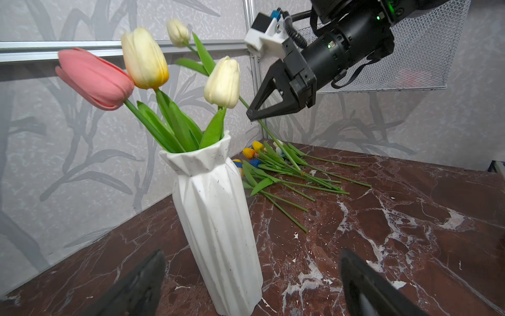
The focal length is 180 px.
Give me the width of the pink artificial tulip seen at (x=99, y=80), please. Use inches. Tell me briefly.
The pink artificial tulip seen at (x=99, y=80) is approximately 1.2 inches in width.

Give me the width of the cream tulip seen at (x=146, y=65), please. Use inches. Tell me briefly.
The cream tulip seen at (x=146, y=65) is approximately 1.3 inches in width.

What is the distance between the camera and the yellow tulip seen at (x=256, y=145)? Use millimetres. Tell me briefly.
The yellow tulip seen at (x=256, y=145) is at a depth of 645 millimetres.

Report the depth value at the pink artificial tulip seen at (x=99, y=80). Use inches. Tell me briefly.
The pink artificial tulip seen at (x=99, y=80) has a depth from the camera of 5.1 inches.

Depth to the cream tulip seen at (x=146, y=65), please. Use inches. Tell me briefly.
The range from the camera to the cream tulip seen at (x=146, y=65) is 5.8 inches.

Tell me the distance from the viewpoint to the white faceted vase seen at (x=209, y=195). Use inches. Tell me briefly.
The depth of the white faceted vase seen at (x=209, y=195) is 6.8 inches.

